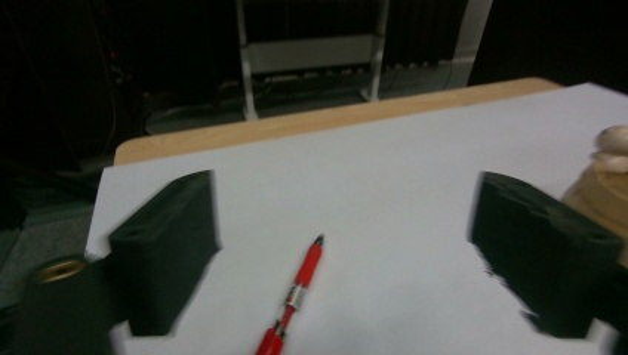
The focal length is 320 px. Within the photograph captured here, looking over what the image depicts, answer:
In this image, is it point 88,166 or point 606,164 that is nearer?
point 606,164

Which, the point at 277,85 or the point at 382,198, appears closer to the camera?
the point at 382,198

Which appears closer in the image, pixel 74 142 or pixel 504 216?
pixel 504 216

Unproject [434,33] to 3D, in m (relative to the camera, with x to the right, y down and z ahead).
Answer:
(0.878, -1.058, 2.329)

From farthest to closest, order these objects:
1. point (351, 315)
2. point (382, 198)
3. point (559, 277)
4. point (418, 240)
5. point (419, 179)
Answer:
1. point (419, 179)
2. point (382, 198)
3. point (418, 240)
4. point (351, 315)
5. point (559, 277)

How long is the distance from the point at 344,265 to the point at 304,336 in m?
0.066

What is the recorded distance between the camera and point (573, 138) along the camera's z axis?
0.432 m

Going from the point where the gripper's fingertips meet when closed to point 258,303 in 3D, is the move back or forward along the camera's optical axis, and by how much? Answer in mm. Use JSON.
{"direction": "forward", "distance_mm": 117}

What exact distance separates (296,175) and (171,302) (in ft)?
0.933

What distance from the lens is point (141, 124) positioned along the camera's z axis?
1.624 m

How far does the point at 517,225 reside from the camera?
78 millimetres

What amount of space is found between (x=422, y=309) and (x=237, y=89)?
1.980 meters

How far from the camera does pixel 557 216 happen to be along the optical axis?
2.75 inches

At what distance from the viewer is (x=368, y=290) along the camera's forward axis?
0.241m

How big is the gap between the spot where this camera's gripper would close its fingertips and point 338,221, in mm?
189

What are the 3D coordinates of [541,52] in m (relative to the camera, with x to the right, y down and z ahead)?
(0.868, -0.482, 1.218)

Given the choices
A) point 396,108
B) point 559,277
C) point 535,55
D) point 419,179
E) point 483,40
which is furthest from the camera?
point 483,40

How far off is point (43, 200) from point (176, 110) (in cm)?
83.7

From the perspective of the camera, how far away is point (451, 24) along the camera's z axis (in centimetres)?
232.6

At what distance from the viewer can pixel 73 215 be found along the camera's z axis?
117.3cm

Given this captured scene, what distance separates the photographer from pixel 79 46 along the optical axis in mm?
1068

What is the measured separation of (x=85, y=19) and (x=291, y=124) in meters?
0.993

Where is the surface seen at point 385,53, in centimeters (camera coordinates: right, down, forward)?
(51.7, -89.8, 231.2)

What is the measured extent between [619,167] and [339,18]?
6.087 ft

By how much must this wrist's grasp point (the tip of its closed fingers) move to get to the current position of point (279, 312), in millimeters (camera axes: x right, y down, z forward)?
(-34, 87, 112)

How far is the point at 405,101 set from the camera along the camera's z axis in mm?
567

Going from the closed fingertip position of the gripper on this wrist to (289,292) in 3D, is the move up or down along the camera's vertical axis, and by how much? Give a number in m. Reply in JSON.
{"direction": "down", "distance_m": 0.074}
